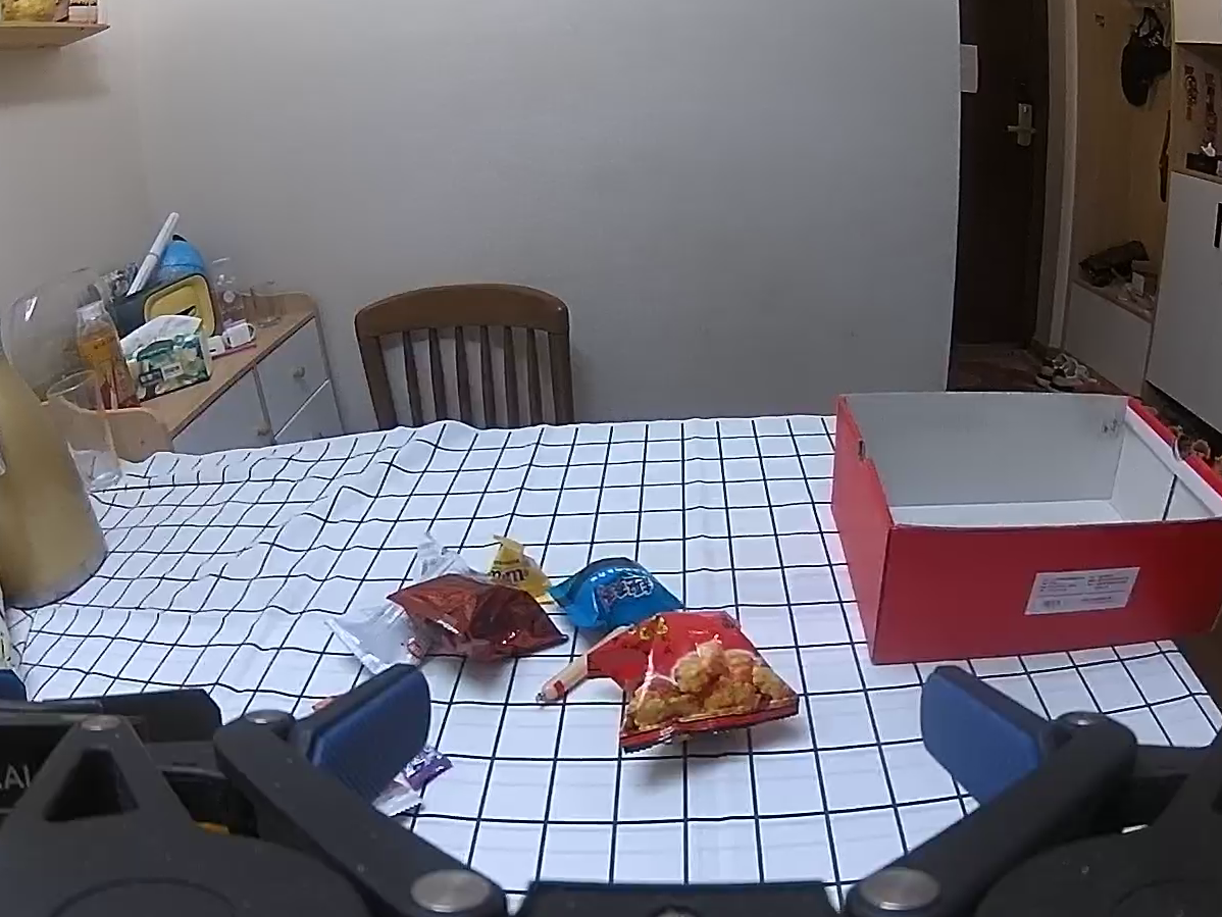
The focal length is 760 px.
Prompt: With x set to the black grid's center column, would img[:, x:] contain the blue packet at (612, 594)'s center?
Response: yes

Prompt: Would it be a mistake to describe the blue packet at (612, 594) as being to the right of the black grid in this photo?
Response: no

